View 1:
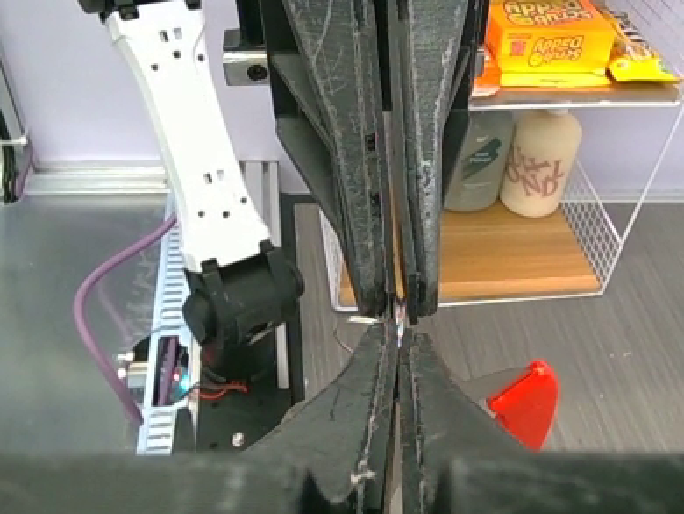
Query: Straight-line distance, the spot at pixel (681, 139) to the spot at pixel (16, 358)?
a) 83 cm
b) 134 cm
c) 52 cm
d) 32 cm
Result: a
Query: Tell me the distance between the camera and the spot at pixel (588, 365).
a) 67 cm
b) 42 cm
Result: a
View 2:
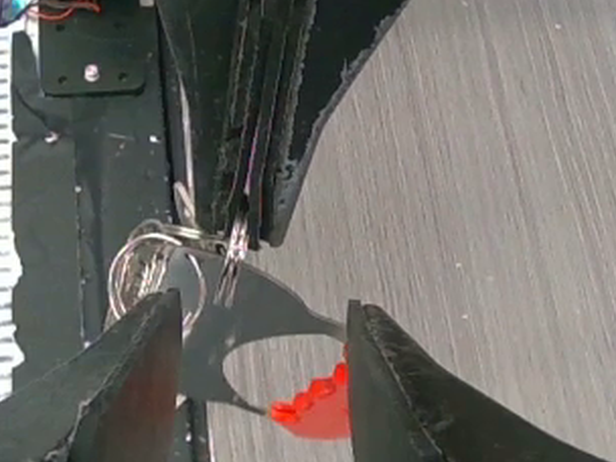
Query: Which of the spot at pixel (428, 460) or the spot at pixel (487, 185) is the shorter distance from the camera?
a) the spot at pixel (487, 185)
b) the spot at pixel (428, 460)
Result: b
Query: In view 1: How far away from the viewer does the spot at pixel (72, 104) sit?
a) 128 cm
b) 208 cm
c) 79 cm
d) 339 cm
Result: c
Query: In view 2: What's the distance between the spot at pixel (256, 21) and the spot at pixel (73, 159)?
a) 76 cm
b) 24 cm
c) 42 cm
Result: c
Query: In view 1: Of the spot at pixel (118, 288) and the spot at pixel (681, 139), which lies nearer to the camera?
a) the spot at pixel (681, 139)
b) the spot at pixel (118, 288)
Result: b
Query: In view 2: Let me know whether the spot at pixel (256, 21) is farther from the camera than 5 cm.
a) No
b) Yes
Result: b
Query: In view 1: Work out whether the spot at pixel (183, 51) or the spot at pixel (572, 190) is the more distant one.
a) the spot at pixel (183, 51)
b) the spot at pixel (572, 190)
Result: b
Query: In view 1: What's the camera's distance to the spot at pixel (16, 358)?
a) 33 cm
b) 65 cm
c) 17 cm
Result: b
